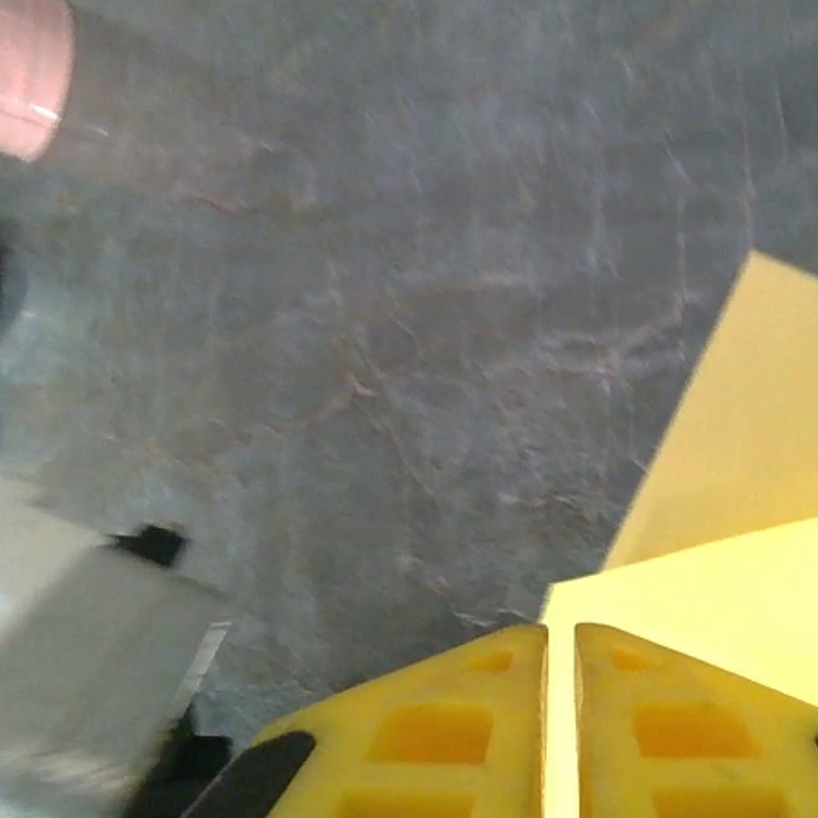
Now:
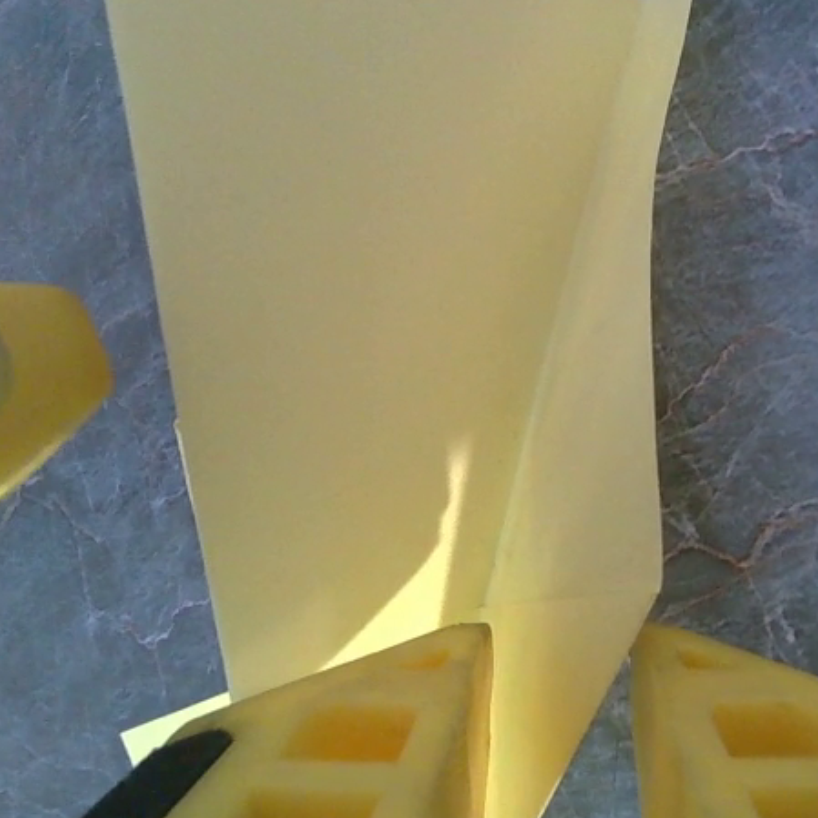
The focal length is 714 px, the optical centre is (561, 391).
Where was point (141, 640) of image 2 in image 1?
[455, 611]
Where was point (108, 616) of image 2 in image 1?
[423, 568]
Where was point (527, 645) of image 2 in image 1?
out of view
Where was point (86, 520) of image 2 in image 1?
[418, 464]
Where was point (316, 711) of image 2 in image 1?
on the gripper
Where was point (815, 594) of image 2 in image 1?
out of view
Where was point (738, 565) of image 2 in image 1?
out of view
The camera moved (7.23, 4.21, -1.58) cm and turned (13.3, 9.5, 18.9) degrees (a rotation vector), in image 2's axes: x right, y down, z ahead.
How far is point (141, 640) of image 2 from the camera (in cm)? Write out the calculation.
In image 1: (455, 611)
Lens distortion: small
Without the rotation = (455, 611) rotated by (-13.3, -9.5, -18.9) degrees = (432, 867)
Parallax in x = 432 − 141 = 291 px
Pixels from centre = 432 − 561 = -129 px
Depth = (focal length × move right − pixels from centre × move ahead) / parallax = (714 × 7.23 − (-129) × (-1.58)) / 291 = (5162.22 − 203.82) / 291 = 4958.4 / 291 = 17.0 cm
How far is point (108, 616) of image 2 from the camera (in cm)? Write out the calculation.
In image 1: (423, 568)
Lens distortion: small
Without the rotation = (423, 568) rotated by (-13.3, -9.5, -18.9) degrees = (382, 831)
Parallax in x = 382 − 108 = 274 px
Pixels from centre = 382 − 561 = -179 px
Depth = (focal length × move right − pixels from centre × move ahead) / parallax = (714 × 7.23 − (-179) × (-1.58)) / 274 = (5162.22 − 282.82) / 274 = 4879.4 / 274 = 17.8 cm
